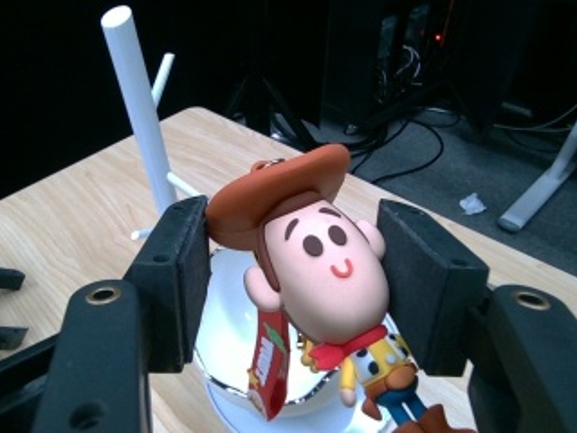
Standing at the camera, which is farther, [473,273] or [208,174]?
[208,174]

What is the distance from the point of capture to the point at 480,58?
4.773 ft

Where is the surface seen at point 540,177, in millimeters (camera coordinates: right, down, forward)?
(892, -138, 1454)

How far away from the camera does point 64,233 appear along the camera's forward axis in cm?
46.0

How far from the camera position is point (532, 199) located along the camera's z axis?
137.1 cm

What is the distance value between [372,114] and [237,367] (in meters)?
1.50

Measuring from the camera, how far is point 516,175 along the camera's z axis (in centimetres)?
151.4

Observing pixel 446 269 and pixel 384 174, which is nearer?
pixel 446 269

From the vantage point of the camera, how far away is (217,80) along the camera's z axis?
1.40 metres

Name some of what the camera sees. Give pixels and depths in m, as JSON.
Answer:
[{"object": "bowl", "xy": [229, 332], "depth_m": 0.314}, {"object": "post", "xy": [136, 92], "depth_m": 0.260}]

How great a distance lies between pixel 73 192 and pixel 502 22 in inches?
55.07

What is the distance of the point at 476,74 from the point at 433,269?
1648mm

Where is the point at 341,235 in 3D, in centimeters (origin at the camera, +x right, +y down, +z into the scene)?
(1.2, 0.4, 9.3)

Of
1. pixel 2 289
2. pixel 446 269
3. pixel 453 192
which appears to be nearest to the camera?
pixel 446 269

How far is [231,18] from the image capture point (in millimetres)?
1335

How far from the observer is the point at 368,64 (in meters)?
1.47

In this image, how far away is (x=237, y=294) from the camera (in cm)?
32.7

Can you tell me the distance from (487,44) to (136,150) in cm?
133.0
